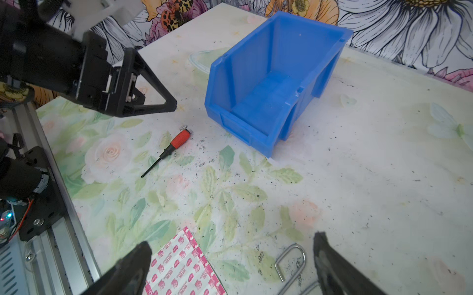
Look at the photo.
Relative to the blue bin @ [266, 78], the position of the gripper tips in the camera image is lower.
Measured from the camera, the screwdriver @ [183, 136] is 13.1 inches away.
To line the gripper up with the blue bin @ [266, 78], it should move 3.6 inches right and 2.4 inches up.
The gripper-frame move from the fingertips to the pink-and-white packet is 2.8 inches left, 6.4 inches down and 3.1 inches forward.
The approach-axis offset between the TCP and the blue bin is 15.1 inches.
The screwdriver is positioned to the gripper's left.
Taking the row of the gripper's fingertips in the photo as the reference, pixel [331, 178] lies above it.
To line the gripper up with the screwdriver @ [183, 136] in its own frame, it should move 3.7 inches left and 1.3 inches down.
